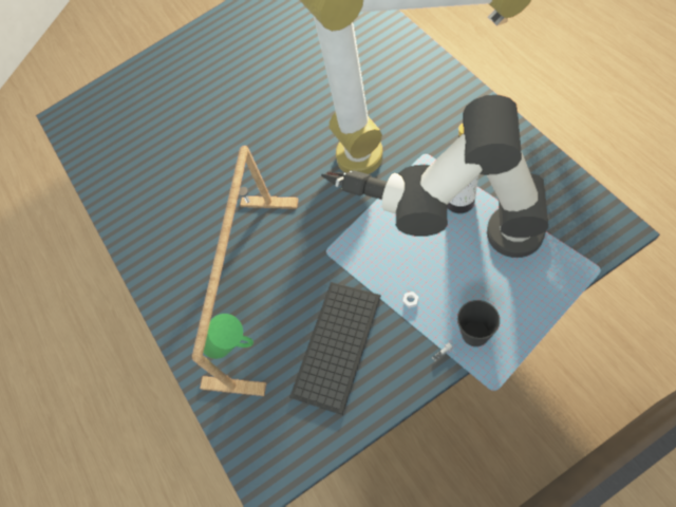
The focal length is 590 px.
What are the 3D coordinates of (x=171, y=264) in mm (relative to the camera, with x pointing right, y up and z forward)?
(-450, -30, 1577)

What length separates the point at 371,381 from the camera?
4.477ft

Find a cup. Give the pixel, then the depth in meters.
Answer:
(477, 322), 1.387 meters

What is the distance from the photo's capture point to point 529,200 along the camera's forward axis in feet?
4.193

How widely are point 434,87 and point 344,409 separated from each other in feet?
3.112

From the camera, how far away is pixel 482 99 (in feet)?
3.655

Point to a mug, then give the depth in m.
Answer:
(224, 336), 1.234 m

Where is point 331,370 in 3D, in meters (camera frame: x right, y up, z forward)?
(-0.016, -0.271, 1.371)

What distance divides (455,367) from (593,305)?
101.1 centimetres

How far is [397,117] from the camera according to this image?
1.685m

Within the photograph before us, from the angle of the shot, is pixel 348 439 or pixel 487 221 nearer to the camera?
pixel 348 439

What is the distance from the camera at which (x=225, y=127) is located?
1.760m

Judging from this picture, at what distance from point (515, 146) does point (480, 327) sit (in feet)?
1.561

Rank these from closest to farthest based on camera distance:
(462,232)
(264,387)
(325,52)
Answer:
(325,52) < (264,387) < (462,232)

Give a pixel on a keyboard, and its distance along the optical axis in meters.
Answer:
(336, 348), 1.395 meters

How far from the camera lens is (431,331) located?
1.397 meters

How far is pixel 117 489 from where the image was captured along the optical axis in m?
2.075

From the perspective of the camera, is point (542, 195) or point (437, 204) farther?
point (542, 195)

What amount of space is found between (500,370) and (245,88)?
1.118 metres

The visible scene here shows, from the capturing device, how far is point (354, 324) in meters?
1.412
